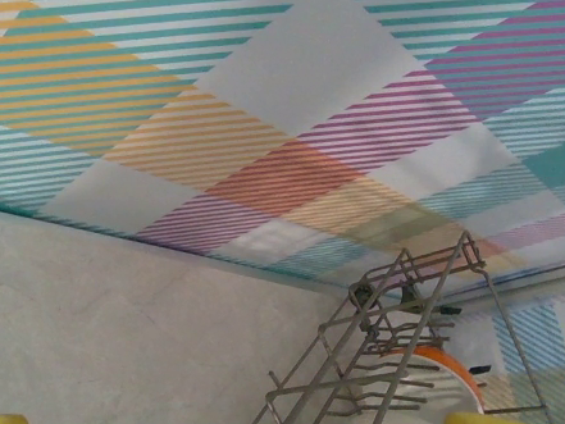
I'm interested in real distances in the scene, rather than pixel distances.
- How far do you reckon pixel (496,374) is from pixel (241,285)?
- Around 52.0 centimetres
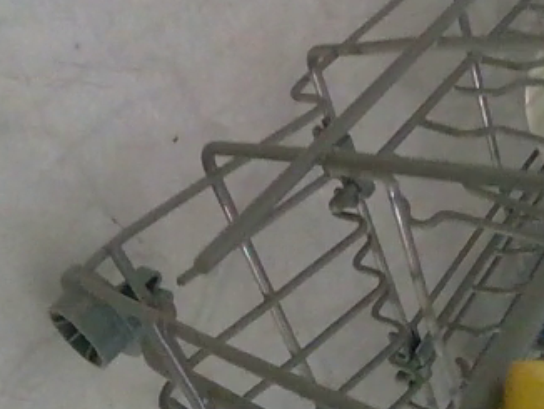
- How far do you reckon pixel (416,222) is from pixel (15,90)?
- Around 22.9 centimetres
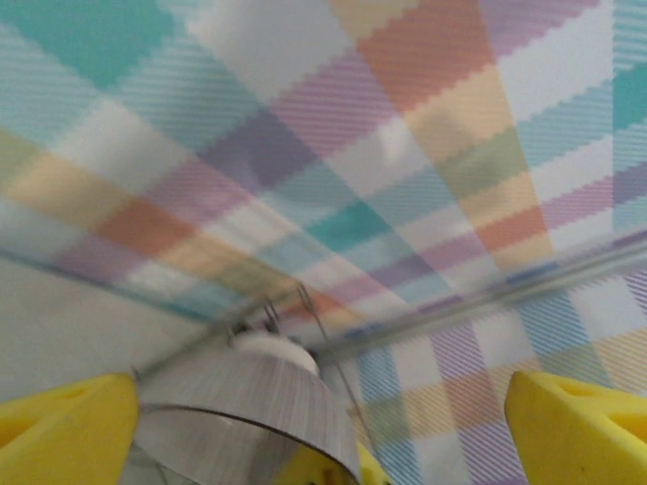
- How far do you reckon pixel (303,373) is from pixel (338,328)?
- Around 65.1 centimetres
